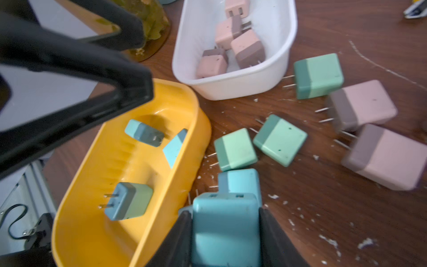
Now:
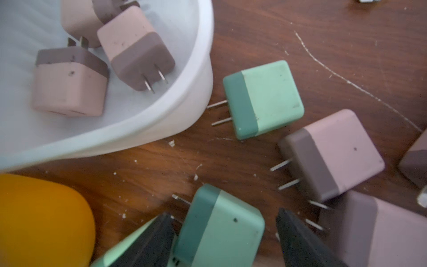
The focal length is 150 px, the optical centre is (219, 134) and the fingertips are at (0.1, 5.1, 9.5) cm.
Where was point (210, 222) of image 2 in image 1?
[275, 128]
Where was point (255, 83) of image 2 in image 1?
[313, 64]
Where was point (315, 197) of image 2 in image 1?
[341, 125]
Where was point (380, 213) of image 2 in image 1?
[386, 135]
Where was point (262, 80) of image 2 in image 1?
[318, 62]
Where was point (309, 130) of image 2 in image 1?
[344, 89]
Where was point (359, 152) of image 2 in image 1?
[377, 102]
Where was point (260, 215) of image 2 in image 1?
[305, 132]
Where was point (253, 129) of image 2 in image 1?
[308, 87]
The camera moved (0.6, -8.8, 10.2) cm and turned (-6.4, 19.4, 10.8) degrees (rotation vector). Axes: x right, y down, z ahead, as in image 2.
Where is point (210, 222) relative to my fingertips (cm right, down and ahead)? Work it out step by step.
Same point in image 1: (275, 128)
Lens distortion: small
Without the rotation = (275, 128) rotated by (6.4, -19.4, -10.8) degrees = (219, 107)
Parallax in y = 107 - 222 = -115 px
Pixels from centre = 107 - 134 = -27 px
Depth = (focal length × move down - pixels from centre × move ahead) / parallax = (150 × (-8.8) - (-27) × 10.2) / (-115) = (-1320 - (-275.4)) / (-115) = -1044.6 / (-115) = 9.1 cm
Right of the camera ≈ -0.5 cm
Down from the camera ≈ 5.0 cm
Offset = (right, down, depth) - fingertips = (-0.5, 5.0, 9.1) - (0.1, 5.1, 9.5) = (-0.6, -0.1, -0.4) cm
Would closing now pinch that exact spot? yes
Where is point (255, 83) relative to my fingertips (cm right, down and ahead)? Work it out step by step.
Same point in image 1: (313, 64)
Lens distortion: small, but non-square pixels can throw off triangulation
Depth by eye ≈ 11.0 cm
Right of the camera ≈ 2.6 cm
Down from the camera ≈ -3.5 cm
Offset = (right, down, depth) - fingertips = (2.6, -3.5, 11.0) - (0.1, 5.1, 9.5) = (2.5, -8.6, 1.5) cm
Would closing now pinch that exact spot? no
